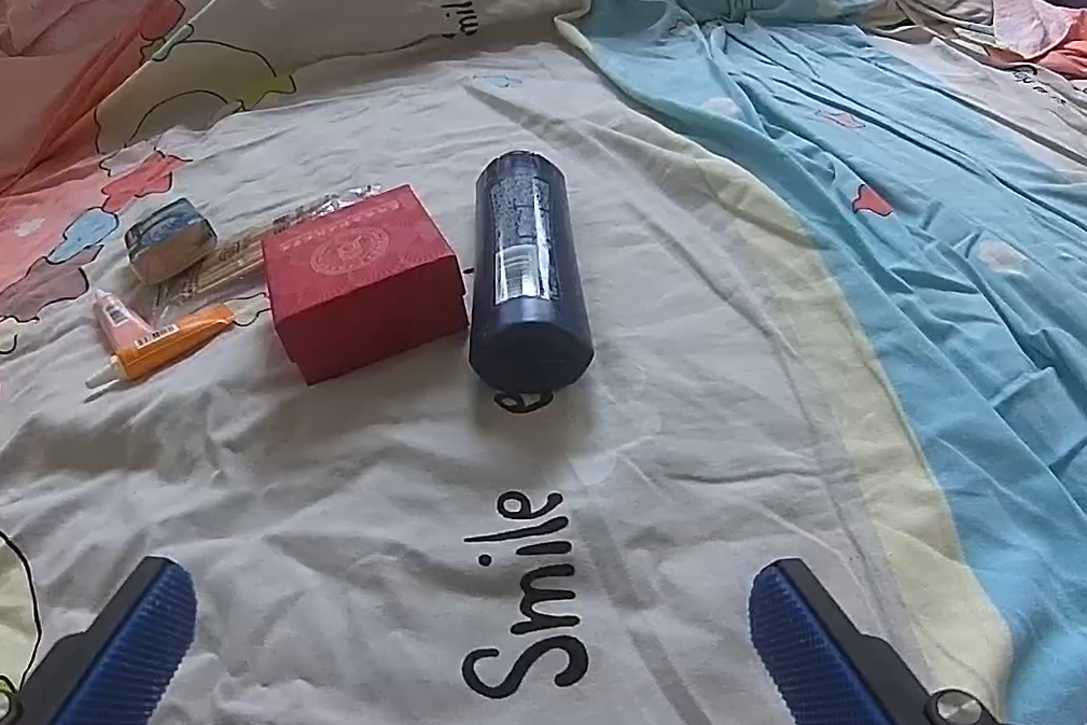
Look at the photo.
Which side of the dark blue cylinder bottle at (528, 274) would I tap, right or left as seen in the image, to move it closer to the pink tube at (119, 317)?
Right.
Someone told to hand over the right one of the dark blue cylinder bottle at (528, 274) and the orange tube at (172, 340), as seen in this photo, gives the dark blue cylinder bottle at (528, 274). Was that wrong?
No.
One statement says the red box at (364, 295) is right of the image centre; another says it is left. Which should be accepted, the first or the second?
The second.
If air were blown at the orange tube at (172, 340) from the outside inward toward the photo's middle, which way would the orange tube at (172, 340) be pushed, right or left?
Right.
